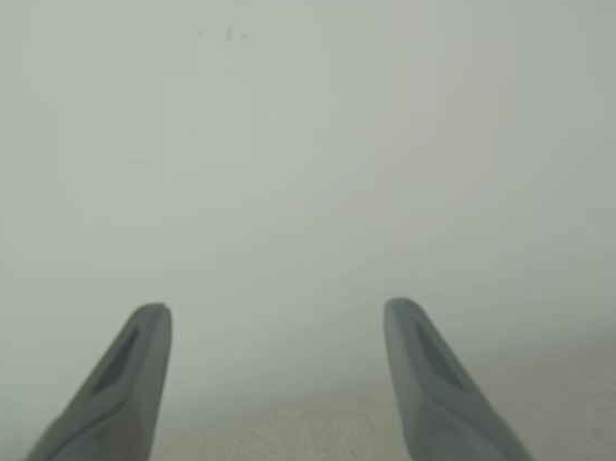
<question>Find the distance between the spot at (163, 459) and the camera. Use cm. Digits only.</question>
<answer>35.2</answer>
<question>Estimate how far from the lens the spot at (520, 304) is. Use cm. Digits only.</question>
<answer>57.6</answer>
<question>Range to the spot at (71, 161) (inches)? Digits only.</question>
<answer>19.1</answer>
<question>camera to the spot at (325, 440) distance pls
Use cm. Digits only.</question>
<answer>34.4</answer>
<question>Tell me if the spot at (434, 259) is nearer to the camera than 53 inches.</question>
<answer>Yes</answer>
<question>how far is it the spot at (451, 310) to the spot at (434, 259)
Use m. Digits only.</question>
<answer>0.064</answer>
